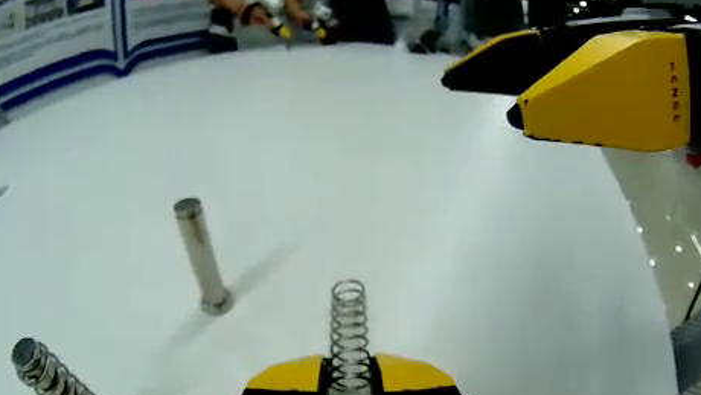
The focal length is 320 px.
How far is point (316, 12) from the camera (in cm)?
122.0
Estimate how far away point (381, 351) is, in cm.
13.0
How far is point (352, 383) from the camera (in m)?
0.115
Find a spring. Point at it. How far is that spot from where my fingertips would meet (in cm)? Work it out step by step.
Where the fingertips would meet: at (349, 356), depth ≈ 11.6 cm
Spring: at (349, 325), depth ≈ 14.1 cm
Ahead = object depth − fingertip depth = 14.1 − 11.6 = 2.5 cm
Right of the fingertips ≈ 0.1 cm
Down from the fingertips ≈ -0.3 cm
Straight-line distance = √(ahead² + right² + down²) = √(2.5² + 0.1² + (-0.3)²) = 2.5 cm
